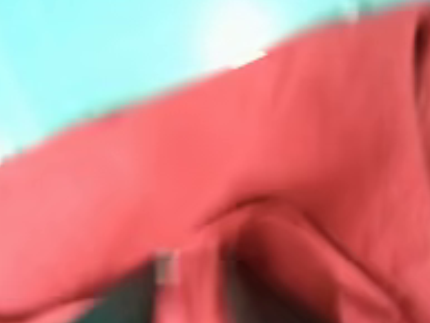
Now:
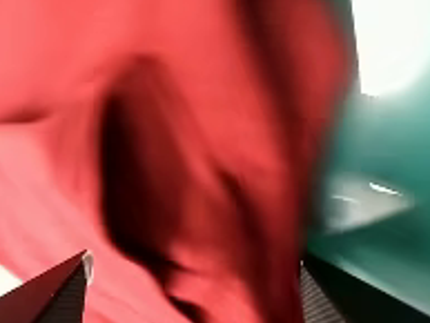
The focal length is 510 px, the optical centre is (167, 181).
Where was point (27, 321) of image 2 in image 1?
on the gripper
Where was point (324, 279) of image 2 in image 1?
on the gripper
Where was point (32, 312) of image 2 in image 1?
on the gripper
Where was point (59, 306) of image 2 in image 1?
on the gripper
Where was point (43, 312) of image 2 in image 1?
on the gripper
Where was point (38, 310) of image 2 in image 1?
on the gripper
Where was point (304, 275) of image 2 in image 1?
on the gripper
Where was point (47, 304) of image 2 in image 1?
on the gripper
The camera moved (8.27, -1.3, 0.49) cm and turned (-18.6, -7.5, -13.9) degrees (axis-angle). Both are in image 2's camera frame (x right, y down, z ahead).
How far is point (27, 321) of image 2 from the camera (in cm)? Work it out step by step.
In image 1: it moves with the camera, so can't triangulate
Depth by eye ~ 11.8 cm
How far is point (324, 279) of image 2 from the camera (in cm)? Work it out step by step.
In image 1: it moves with the camera, so can't triangulate
Depth by eye ~ 14.1 cm
